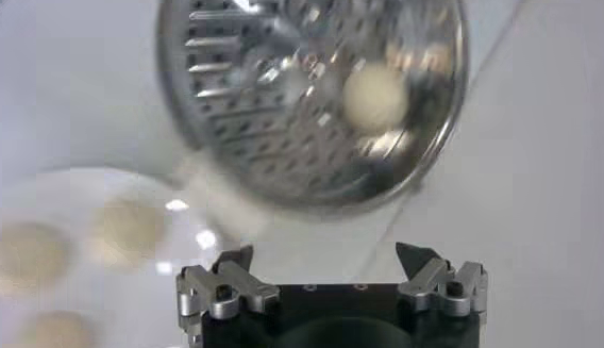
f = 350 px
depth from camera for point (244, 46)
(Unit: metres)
About 0.335 m.

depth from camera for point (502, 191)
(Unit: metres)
About 0.656 m.

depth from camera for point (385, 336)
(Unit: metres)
About 0.129 m.

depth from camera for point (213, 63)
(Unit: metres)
About 0.326 m.

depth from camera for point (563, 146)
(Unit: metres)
About 0.707 m.

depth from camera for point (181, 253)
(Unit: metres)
About 0.467 m.

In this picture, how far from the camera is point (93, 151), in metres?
About 0.425 m.

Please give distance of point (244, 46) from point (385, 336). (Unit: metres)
About 0.288 m.

